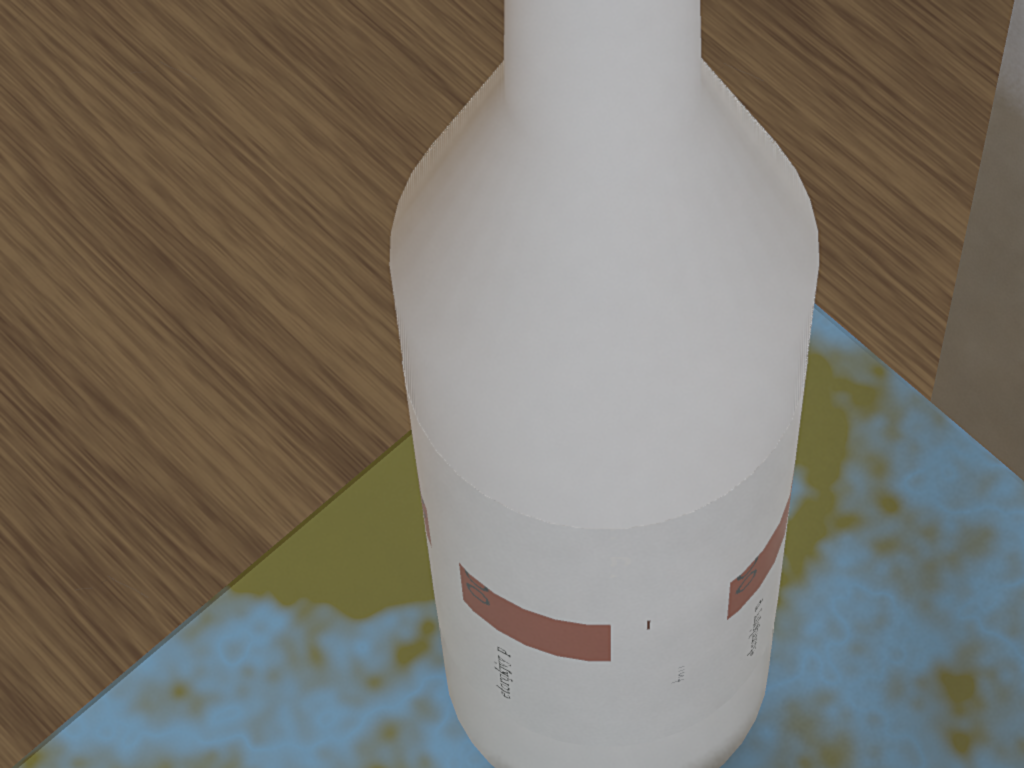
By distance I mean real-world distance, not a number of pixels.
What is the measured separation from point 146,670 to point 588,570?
0.564 ft

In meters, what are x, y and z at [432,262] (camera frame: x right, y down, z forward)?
(-0.014, -0.021, 0.486)

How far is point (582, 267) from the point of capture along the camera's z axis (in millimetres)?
464

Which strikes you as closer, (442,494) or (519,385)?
(519,385)

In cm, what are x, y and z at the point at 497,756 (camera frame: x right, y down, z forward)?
(-0.3, 8.5, 64.7)

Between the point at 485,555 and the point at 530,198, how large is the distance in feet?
0.354

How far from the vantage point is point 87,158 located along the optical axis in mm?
1694

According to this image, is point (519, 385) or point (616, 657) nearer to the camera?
point (519, 385)

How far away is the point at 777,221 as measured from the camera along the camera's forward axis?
48.4 centimetres

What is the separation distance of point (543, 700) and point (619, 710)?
1.6cm

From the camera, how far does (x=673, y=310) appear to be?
0.471m

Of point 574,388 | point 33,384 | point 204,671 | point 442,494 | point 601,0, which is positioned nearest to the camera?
point 601,0

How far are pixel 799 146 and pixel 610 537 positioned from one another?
1183mm

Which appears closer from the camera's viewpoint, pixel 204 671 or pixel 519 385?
pixel 519 385

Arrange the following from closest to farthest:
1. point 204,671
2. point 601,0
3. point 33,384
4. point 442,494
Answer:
point 601,0 < point 442,494 < point 204,671 < point 33,384

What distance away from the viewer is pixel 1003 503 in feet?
2.241

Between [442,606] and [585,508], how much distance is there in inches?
4.00

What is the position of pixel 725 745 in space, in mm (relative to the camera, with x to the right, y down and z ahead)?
(48, 82, 644)

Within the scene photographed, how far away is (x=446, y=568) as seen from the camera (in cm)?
57.7

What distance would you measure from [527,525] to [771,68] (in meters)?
1.214

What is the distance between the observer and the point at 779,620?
67.1 centimetres

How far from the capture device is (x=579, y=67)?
16.89 inches

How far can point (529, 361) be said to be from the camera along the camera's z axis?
47.9 cm
